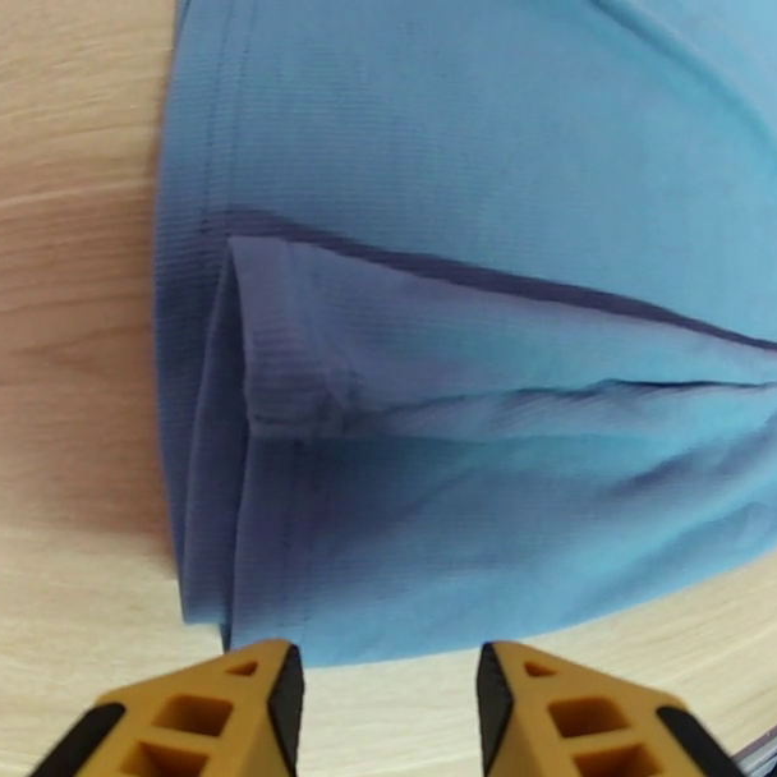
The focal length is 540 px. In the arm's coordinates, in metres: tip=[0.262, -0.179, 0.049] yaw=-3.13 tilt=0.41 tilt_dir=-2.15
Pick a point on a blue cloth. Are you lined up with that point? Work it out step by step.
Blue cloth: at (523, 276)
Going straight down, the gripper lands at: (354, 576)
Gap right in the image ≈ 0.043 m
Gap up in the image ≈ 0.073 m
Image right, in the arm's axes = (cos(yaw), sin(yaw)) = (cos(-3.13), sin(-3.13)) = (-1.000, -0.012)
Image up, in the arm's axes = (-sin(yaw), cos(yaw)) = (0.012, -1.000)
Move = gap right × image right + gap up × image up = 0.043 × (-1.000, -0.012) + 0.073 × (0.012, -1.000) = (-0.042, -0.074) m
Goal = tip + move = (0.262, -0.179) + (-0.042, -0.074) = (0.220, -0.253) m
Distance to move = √((-0.042)² + (-0.074)²) = 0.085 m
Lined up (within 0.02 m)? 0.085 ≥ 0.02, so no
